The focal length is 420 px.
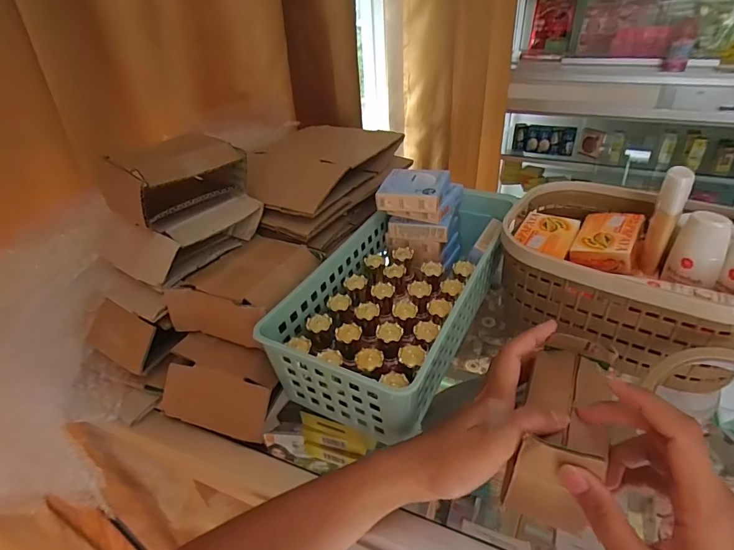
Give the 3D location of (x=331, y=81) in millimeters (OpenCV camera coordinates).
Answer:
(-55, -302, 655)

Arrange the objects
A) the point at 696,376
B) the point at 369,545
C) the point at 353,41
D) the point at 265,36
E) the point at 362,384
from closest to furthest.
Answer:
1. the point at 362,384
2. the point at 696,376
3. the point at 265,36
4. the point at 353,41
5. the point at 369,545

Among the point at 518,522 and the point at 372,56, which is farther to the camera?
the point at 372,56

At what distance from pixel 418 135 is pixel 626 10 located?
1.166 meters

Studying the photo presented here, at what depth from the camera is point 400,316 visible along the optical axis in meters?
0.364

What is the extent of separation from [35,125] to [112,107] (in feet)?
0.307

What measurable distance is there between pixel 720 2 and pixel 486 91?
85.5 cm

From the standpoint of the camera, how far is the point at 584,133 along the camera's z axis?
61.87 inches

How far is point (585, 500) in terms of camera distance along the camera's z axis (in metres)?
0.224

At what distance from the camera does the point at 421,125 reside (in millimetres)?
1025

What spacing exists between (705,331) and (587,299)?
7.9 cm

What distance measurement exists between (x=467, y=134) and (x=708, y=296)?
100.3 cm

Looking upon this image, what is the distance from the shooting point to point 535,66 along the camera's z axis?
158.2cm

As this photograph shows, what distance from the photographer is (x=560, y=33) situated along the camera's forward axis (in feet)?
5.220

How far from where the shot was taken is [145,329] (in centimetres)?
36.7

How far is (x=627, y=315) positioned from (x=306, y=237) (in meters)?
0.286

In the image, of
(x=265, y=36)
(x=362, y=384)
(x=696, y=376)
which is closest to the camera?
(x=362, y=384)

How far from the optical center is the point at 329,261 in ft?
1.289

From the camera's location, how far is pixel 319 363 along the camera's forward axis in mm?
311

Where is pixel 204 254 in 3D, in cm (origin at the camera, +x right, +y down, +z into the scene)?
(-15.5, -1.9, 40.1)

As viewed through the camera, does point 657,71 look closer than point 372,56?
No

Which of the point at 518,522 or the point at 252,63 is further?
the point at 518,522

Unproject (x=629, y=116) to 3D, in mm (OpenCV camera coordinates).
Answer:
(907, -548, 1452)
